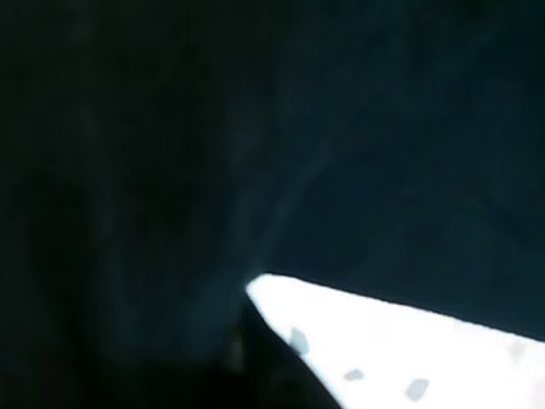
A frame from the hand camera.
- Is the separation between the dark t-shirt at pixel <413, 98> and the camera under 240 mm? True or false?
- true
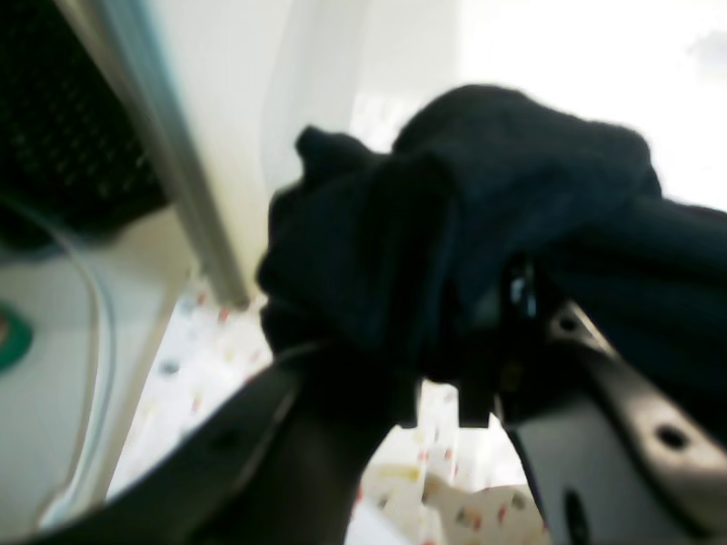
- Is the separation between the black keyboard at pixel <34, 101> and the camera under 700 mm? True or false?
- true
